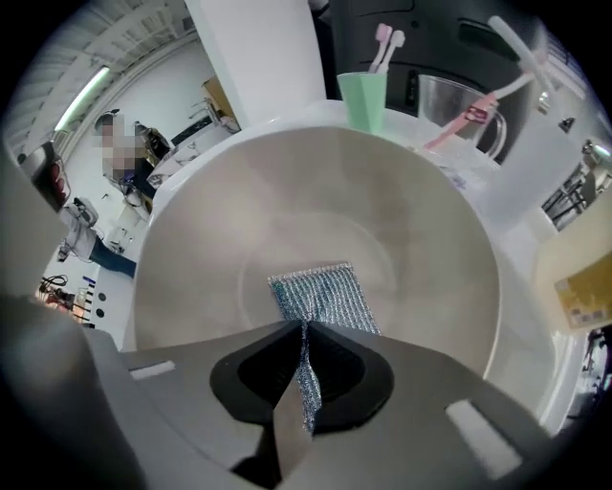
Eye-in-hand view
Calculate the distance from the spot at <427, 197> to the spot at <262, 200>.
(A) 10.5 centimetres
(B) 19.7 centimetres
(B)
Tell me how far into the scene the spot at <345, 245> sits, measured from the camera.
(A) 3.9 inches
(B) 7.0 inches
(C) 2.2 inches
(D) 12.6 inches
(B)
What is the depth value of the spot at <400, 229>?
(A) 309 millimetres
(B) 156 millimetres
(B)
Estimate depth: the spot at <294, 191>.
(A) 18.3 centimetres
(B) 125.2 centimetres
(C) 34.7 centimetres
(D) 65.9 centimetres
(A)
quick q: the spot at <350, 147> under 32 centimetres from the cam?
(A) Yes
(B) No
(A)
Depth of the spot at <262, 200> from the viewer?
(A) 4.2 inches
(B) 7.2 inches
(B)
